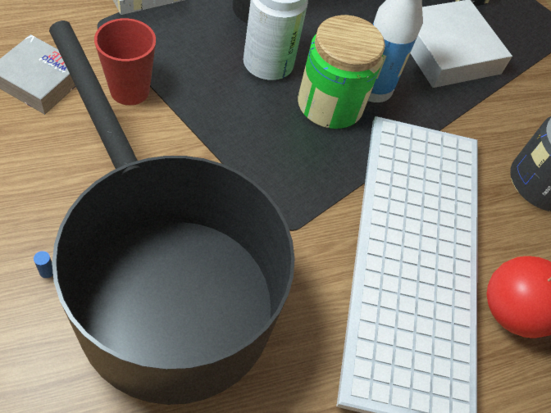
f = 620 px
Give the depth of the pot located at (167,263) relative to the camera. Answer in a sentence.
Judging by eye, the pot located at (167,263) is 0.63 metres from the camera.
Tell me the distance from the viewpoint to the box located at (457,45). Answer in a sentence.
Measured from the camera, the box located at (457,45) is 0.82 metres away.
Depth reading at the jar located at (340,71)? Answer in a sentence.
The camera is separated from the jar located at (340,71) by 0.68 metres.
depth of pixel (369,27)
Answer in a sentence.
The photo places pixel (369,27) at a depth of 0.70 metres.
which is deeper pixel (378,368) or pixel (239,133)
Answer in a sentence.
Between pixel (239,133) and pixel (378,368), the one that lies farther from the camera is pixel (239,133).
